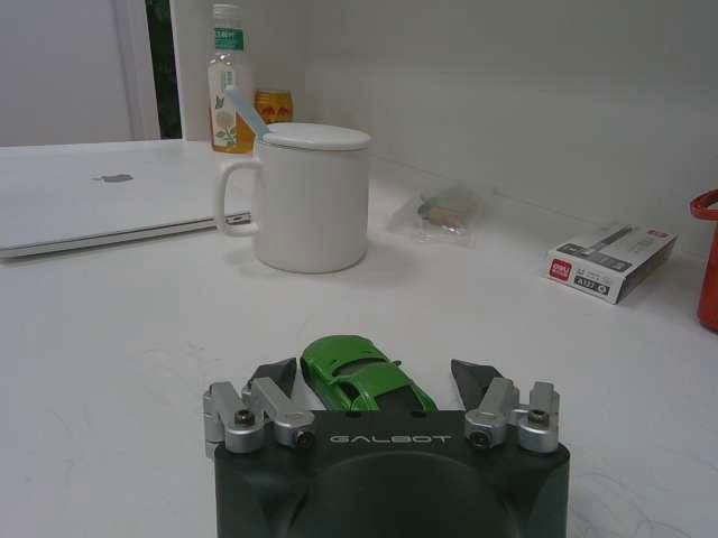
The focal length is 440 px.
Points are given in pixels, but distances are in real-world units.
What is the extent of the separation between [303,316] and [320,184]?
0.092 metres

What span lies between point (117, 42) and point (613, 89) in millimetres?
2061

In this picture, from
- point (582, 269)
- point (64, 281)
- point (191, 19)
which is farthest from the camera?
point (191, 19)

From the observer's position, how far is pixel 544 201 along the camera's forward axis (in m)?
0.524

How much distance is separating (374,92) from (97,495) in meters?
0.676

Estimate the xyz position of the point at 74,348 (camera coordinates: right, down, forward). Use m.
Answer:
(-0.147, 0.040, 0.231)

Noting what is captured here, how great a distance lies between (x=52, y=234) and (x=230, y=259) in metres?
0.135

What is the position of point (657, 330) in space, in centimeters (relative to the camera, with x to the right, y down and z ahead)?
(20.1, 3.8, 28.7)

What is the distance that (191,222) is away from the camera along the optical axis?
379 mm

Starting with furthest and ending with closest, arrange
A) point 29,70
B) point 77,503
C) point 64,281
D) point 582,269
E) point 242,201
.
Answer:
point 29,70 > point 242,201 > point 582,269 > point 64,281 > point 77,503

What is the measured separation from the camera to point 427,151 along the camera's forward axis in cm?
64.8

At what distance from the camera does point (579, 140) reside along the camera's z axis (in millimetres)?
476

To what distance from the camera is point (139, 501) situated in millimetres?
156

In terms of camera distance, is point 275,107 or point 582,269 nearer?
point 582,269

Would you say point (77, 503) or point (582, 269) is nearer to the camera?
point (77, 503)

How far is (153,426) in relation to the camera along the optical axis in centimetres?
18.7

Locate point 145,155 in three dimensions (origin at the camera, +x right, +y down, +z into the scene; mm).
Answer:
(-275, -156, 579)

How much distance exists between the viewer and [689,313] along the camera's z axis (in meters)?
0.311

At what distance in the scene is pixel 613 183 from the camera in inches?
18.13

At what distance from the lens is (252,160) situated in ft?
0.992

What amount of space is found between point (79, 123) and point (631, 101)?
212.0 centimetres

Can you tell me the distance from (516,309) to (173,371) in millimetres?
217

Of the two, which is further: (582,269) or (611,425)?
(582,269)
